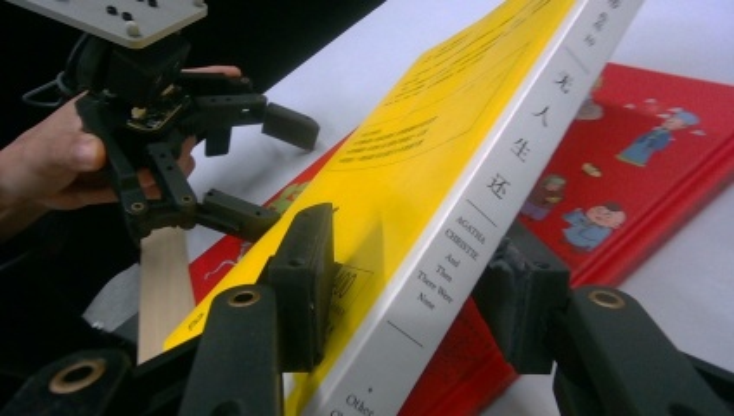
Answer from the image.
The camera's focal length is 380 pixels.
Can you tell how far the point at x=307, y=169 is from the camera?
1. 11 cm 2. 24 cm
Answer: 2. 24 cm
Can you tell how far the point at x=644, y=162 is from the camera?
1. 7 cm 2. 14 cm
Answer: 2. 14 cm
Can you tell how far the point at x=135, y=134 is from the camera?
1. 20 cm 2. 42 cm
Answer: 1. 20 cm
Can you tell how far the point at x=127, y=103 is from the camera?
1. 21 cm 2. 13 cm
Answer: 1. 21 cm
